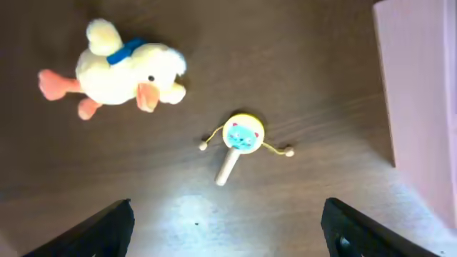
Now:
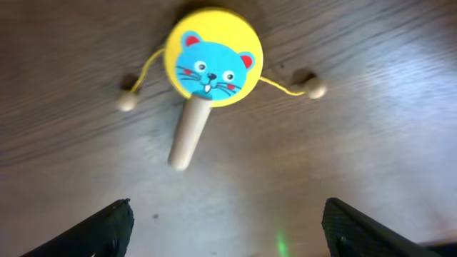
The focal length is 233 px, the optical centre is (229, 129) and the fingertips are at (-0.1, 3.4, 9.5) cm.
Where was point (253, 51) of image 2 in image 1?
[259, 131]
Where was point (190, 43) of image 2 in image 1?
[234, 125]
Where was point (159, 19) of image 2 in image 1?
[223, 115]
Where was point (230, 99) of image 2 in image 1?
[248, 151]
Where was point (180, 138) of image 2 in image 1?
[222, 167]
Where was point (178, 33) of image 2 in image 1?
[230, 121]
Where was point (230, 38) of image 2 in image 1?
[250, 125]
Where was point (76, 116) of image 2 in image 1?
[177, 149]
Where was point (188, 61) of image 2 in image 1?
[232, 132]
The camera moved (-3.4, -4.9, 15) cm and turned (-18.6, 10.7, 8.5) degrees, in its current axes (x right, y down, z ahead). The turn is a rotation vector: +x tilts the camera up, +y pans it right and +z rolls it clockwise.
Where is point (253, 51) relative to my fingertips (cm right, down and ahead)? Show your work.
Same point in image 1: (259, 131)
Lens distortion: small
Corrected for the turn = (259, 131) rotated by (18.6, -10.7, -8.5) degrees = (210, 52)
Shift in x = 210 - 253 = -43 px
Pixels from centre = 210 - 229 = -19 px
Depth = (focal length * move right - pixels from centre * move ahead) / shift = (233 * (-3.4) - (-19) * 15) / (-43) = (-792.2 - (-285)) / (-43) = -507.2 / (-43) = 11.8 cm
Right of the camera = (x - centre x) * depth / focal length = (253 - 229) * 11.8 / 233 = 1.2 cm
Down from the camera = (y - centre y) * depth / focal length = (51 - 129) * 11.8 / 233 = -4.0 cm
Offset = (right, down, depth) - fingertips = (1.2, -4.0, 11.8) - (-0.1, 3.4, 9.5) = (1.3, -7.4, 2.3) cm
Between the fingers? no
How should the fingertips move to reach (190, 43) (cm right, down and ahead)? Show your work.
Same point in image 1: (234, 125)
Lens distortion: small
Corrected for the turn = (234, 125) rotated by (18.6, -10.7, -8.5) degrees = (182, 48)
Shift in x = 182 - 190 = -8 px, too small to triangulate
Depth by eye ≈ 11.3 cm
Right of the camera = (x - centre x) * depth / focal length = (190 - 229) * 11.3 / 233 = -1.9 cm
Down from the camera = (y - centre y) * depth / focal length = (43 - 129) * 11.3 / 233 = -4.2 cm
Offset = (right, down, depth) - fingertips = (-1.9, -4.2, 11.3) - (-0.1, 3.4, 9.5) = (-1.8, -7.6, 1.8) cm
Between the fingers? no
